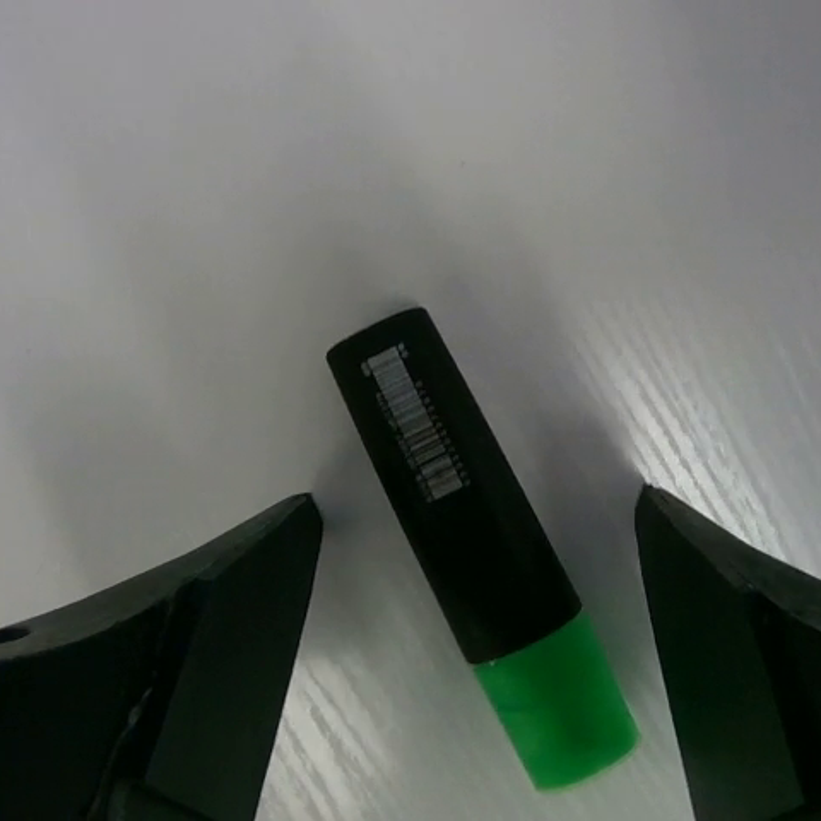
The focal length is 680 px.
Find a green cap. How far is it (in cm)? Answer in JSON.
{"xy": [553, 691], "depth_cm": 13.6}
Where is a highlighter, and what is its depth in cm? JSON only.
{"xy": [507, 597], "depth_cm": 13.6}
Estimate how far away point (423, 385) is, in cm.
13.6
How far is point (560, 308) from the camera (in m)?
0.147
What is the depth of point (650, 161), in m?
0.146
